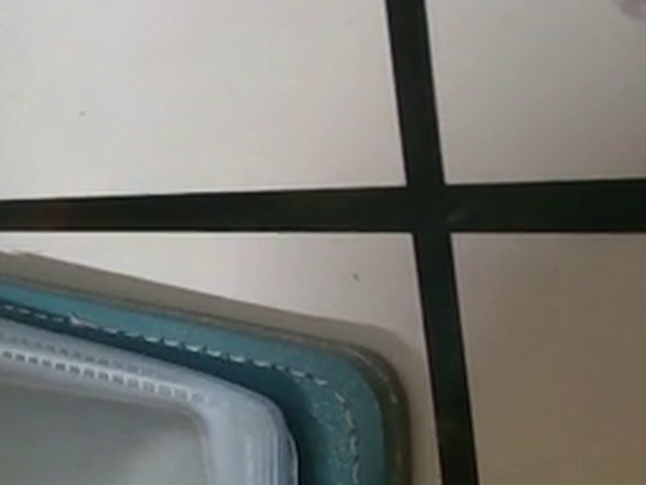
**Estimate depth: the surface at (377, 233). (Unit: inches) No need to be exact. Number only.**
3

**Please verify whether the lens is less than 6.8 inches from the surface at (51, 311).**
yes

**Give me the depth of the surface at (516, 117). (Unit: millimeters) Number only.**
74

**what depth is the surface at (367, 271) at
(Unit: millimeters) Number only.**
87

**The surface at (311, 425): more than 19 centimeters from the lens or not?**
no

